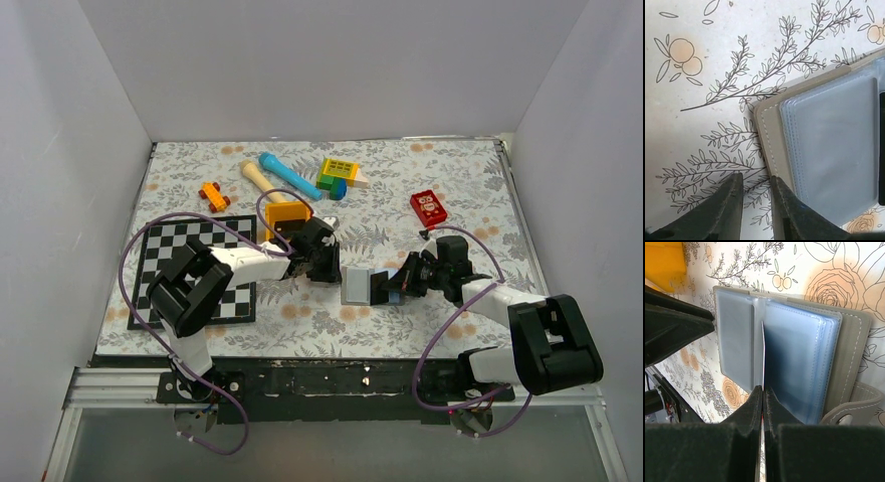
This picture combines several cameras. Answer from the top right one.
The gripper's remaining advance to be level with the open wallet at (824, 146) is 0.8 inches.
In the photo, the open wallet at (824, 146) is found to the right of the gripper.
